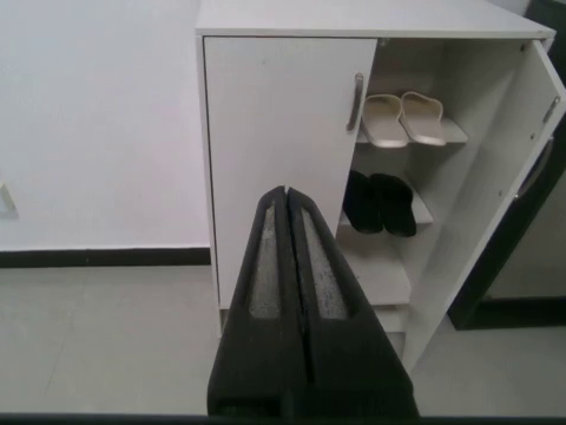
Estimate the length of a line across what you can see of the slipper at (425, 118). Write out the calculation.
Physical span: about 7.3 cm
Edges: (401, 118), (440, 118)
Span in pixels = 440 - 401 = 39 px
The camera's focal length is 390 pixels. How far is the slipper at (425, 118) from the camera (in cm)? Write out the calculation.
Distance from the camera = focal length * physical span / span in pixels = 390 * 7.3 / 39 = 73.0 cm
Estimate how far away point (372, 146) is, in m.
0.929
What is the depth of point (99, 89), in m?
0.795
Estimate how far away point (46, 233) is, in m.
1.050
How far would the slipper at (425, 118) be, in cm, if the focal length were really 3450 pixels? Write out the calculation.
Distance from the camera = focal length * physical span / span in pixels = 3450 * 7.3 / 39 = 645.8 cm
